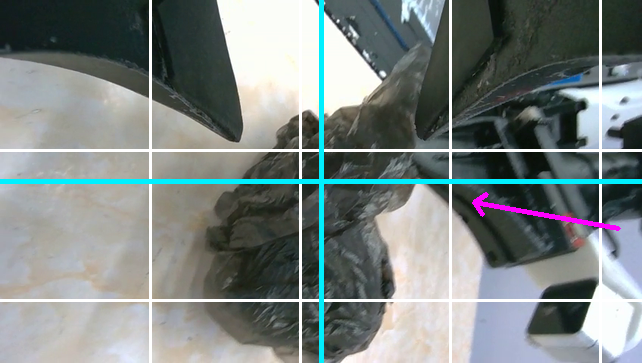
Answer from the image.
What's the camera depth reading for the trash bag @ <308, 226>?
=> 15.4 cm.
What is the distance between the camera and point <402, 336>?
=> 39.8 cm.
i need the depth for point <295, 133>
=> 19.4 cm.
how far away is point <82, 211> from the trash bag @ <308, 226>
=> 11.3 cm.
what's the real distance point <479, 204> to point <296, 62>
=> 17.7 cm.
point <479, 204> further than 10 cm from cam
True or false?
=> True.
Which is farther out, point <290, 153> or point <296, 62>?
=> Point <296, 62>.
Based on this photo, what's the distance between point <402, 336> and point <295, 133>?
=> 32.0 cm.
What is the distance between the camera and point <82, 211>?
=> 16.1 cm.
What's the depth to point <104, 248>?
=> 16.8 cm.
